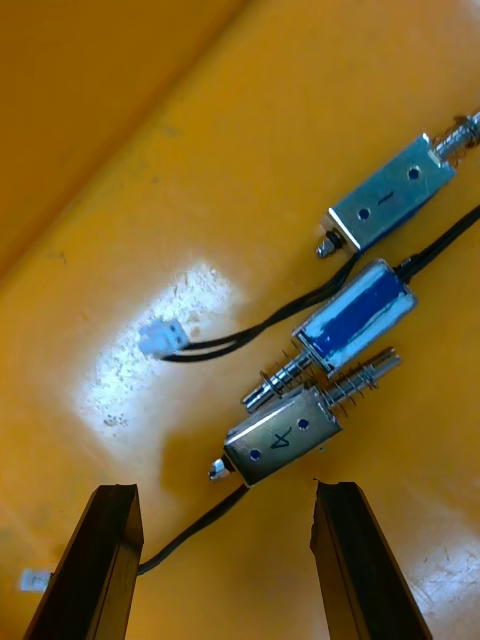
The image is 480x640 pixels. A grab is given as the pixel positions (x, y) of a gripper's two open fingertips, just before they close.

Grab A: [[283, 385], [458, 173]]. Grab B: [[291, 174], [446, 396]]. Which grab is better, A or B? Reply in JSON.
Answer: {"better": "B", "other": "finger_hits_object"}

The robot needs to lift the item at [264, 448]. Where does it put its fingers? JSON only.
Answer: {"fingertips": [[245, 245], [445, 400]]}

